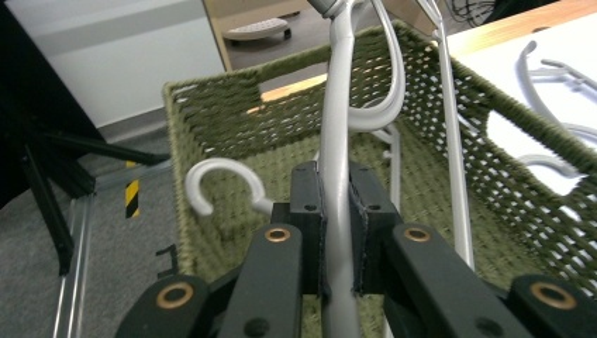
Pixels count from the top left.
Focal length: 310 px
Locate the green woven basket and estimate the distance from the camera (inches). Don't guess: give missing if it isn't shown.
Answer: (233,120), 13.3 in
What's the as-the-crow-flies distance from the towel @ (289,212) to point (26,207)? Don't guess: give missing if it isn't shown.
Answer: missing
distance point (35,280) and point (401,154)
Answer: 47.4 in
